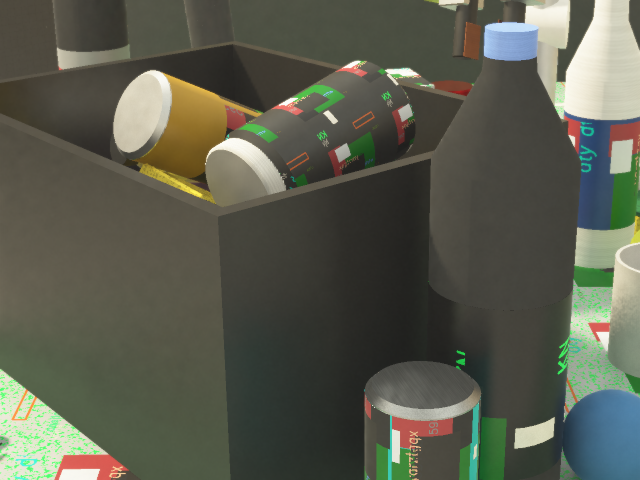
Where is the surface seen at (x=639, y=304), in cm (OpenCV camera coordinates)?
(24.9, 5.0, 89.9)

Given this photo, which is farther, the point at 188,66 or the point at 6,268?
the point at 188,66

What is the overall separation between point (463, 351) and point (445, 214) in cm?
8.4

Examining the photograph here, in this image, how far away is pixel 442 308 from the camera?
27.19 inches

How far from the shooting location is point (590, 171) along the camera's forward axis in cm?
110.1

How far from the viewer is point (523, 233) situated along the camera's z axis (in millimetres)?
651

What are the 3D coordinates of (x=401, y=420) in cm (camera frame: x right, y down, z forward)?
(4.4, 9.9, 62.9)

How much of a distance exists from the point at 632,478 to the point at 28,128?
47.2cm

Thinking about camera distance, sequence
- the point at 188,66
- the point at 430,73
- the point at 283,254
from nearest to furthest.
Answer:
the point at 283,254 < the point at 188,66 < the point at 430,73

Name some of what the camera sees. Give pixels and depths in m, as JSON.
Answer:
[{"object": "can", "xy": [174, 123], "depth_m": 0.802}, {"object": "jar", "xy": [315, 136], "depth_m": 0.767}]

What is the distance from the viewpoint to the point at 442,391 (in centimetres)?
64.6

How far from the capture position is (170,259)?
68.4cm

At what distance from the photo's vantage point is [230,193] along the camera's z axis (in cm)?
77.9

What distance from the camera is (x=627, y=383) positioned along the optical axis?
90.9 cm

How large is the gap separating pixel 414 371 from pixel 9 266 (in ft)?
1.194

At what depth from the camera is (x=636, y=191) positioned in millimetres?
1124

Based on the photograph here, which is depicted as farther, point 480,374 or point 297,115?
point 297,115

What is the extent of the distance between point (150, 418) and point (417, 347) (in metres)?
0.182
